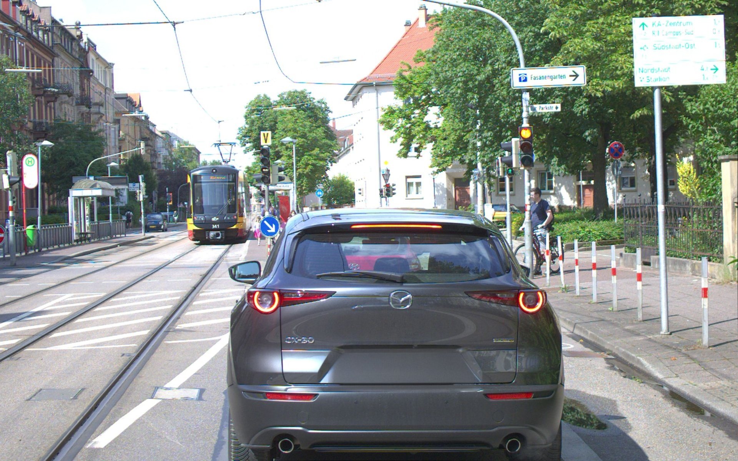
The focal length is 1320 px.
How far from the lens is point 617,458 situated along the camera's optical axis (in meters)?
8.39

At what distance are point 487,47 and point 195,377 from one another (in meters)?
35.7

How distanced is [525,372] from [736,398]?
4757 millimetres

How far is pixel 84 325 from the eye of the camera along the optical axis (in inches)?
690

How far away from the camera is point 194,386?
1143cm

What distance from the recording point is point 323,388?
21.2 ft

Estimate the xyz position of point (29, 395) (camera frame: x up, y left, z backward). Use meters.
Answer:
(-1.39, 2.78, -10.87)

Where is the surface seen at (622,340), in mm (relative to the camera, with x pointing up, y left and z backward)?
(-1285, -2870, -14794)

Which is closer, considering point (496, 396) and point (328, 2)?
point (496, 396)

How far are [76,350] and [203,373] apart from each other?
262 centimetres

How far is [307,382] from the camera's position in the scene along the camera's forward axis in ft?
21.3

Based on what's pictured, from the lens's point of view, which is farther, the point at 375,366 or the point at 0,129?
the point at 0,129

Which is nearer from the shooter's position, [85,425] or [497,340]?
[497,340]

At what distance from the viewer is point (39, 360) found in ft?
44.2

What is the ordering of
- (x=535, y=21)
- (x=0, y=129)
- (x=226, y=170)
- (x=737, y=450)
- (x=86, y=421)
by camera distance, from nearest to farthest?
(x=737, y=450) < (x=86, y=421) < (x=535, y=21) < (x=226, y=170) < (x=0, y=129)

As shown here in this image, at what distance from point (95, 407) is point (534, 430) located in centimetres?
470

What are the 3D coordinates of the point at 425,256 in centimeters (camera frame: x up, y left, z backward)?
(-20, -39, -874)

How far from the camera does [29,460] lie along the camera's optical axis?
7.99m

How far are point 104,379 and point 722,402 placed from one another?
5339mm

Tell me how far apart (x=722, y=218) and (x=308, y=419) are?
18.1 m

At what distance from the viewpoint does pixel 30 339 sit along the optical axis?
15733 millimetres

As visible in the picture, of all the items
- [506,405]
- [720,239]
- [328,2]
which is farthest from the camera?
[328,2]

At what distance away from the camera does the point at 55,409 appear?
10.2 meters
